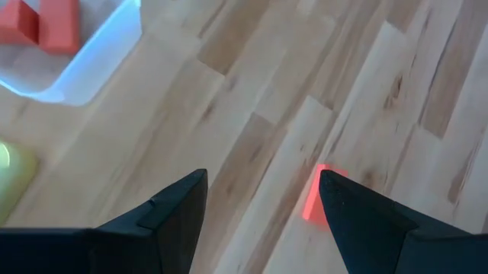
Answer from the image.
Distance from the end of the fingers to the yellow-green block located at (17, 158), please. 20.9 centimetres
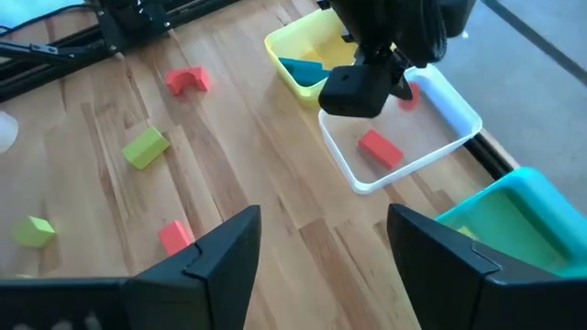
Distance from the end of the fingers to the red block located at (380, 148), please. 34.1 centimetres
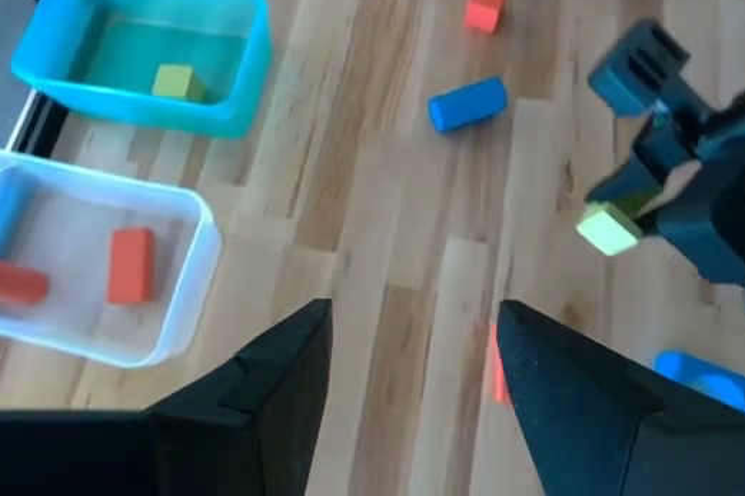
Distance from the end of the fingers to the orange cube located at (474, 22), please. 40.0 centimetres
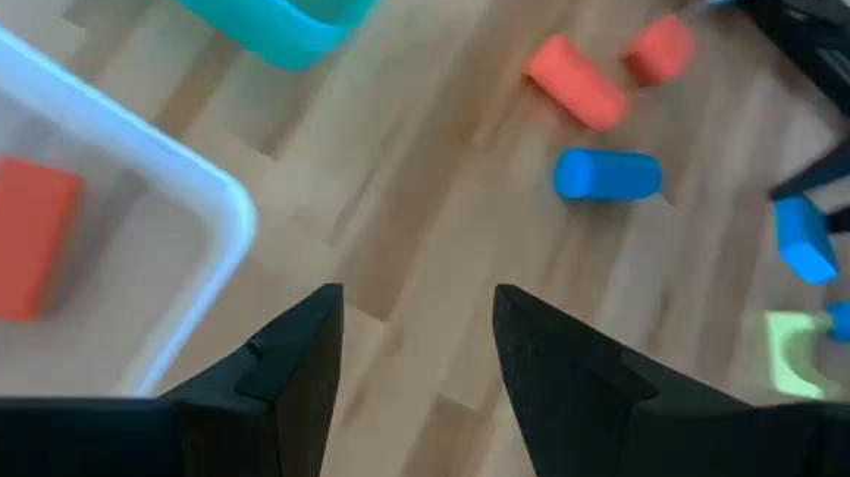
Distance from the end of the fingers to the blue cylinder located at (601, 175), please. 21.6 centimetres
